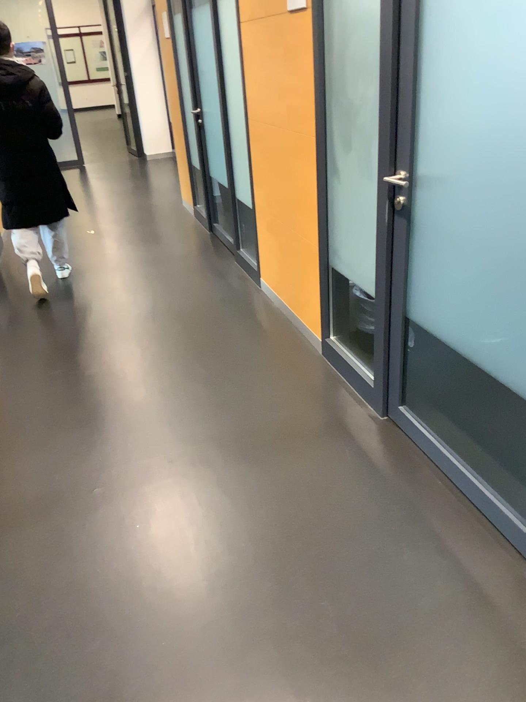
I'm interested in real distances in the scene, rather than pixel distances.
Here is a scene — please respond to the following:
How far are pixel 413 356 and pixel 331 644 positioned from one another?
1.67 metres

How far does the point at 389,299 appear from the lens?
2.24m

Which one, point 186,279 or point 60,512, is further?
point 186,279

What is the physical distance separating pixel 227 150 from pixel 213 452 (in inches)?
97.5

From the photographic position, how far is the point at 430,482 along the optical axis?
83.2 inches

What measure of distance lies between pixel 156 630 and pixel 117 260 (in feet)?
11.4

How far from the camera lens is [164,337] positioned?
3381mm

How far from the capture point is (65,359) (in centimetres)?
322

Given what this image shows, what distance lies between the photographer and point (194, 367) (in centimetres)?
303

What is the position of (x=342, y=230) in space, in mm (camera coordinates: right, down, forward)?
(351, -491, 2529)

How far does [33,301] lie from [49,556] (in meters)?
2.41

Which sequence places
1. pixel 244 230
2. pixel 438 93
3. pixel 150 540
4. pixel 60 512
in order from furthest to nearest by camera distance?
pixel 244 230, pixel 60 512, pixel 150 540, pixel 438 93

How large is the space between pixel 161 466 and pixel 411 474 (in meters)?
0.97

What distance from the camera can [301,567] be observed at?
1809 millimetres

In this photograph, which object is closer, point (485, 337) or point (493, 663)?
point (493, 663)

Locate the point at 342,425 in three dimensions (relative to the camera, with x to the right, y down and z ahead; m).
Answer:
(0.34, 0.35, 2.47)

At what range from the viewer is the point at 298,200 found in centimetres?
288

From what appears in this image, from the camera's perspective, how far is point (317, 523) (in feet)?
6.48

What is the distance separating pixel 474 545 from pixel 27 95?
359cm

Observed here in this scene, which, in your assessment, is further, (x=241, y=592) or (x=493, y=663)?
(x=241, y=592)

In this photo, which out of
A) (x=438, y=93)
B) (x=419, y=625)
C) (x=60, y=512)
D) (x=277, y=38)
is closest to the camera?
(x=419, y=625)

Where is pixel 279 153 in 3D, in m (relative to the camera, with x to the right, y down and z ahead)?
(0.09, -1.00, 3.06)

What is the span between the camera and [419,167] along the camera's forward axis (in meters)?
1.93
